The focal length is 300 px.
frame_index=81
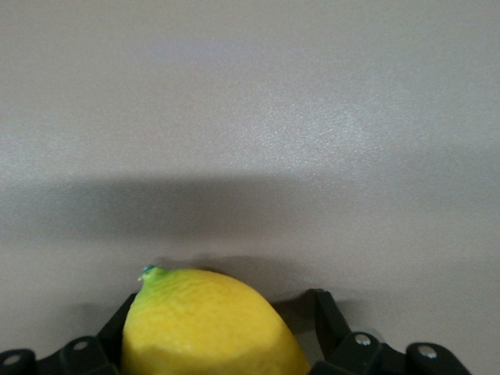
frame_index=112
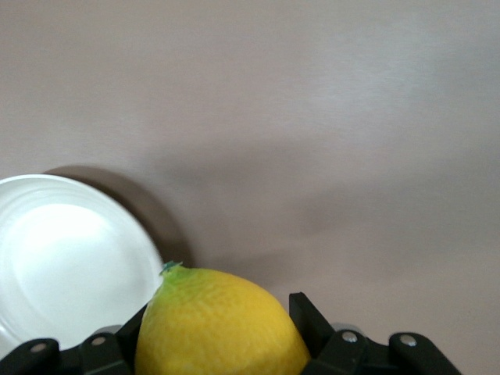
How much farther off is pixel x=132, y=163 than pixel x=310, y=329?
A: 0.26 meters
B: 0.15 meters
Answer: B
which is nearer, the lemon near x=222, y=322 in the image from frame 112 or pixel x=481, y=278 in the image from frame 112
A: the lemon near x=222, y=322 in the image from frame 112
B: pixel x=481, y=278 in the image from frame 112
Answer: A
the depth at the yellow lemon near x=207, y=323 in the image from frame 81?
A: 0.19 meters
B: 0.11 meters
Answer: B
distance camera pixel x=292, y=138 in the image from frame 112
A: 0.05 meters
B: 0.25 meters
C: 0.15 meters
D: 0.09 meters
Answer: B
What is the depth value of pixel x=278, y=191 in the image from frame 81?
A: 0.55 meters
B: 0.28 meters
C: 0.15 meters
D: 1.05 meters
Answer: C
